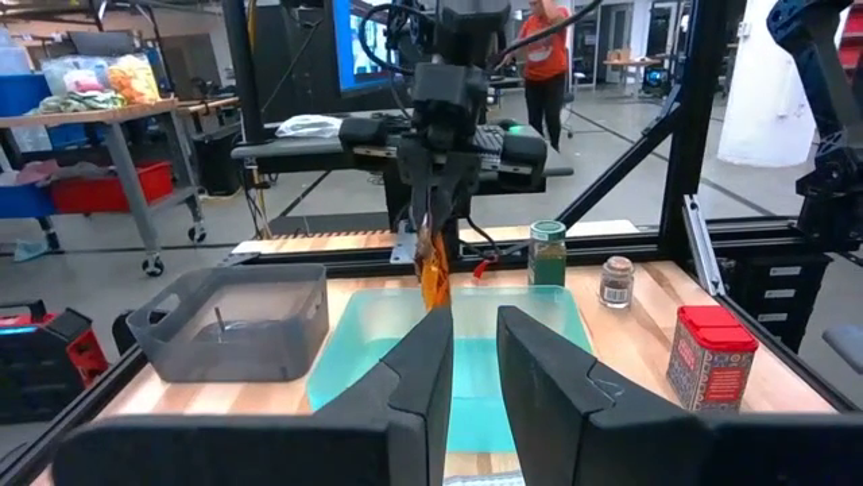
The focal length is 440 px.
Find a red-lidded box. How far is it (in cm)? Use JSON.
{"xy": [715, 344], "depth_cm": 37.2}
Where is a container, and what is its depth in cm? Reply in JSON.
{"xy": [205, 351], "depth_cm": 47.1}
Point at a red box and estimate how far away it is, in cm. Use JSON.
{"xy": [78, 195], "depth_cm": 267.9}
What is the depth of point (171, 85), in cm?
452.6
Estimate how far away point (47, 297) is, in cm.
257.6
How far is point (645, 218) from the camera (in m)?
2.73
